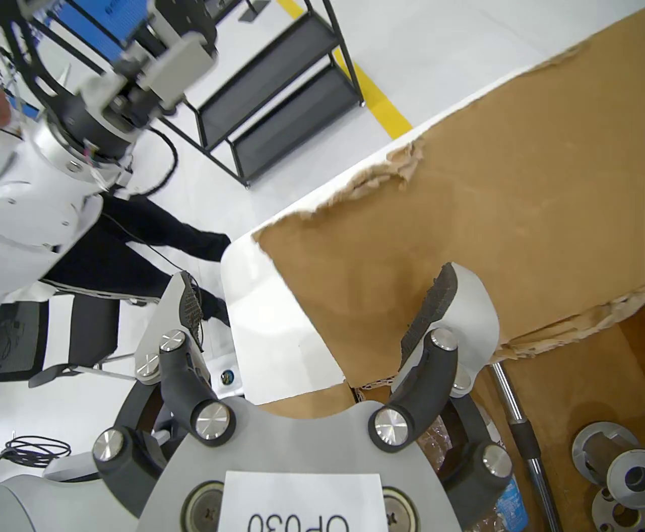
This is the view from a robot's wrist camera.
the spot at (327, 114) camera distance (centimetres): 125.2
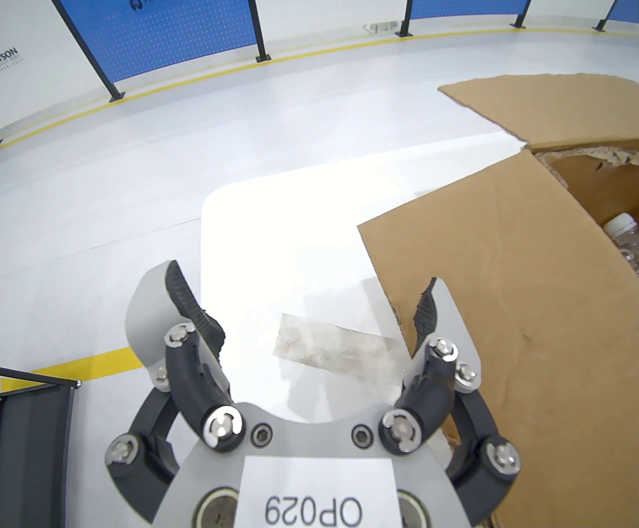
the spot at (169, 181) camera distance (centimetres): 137.8
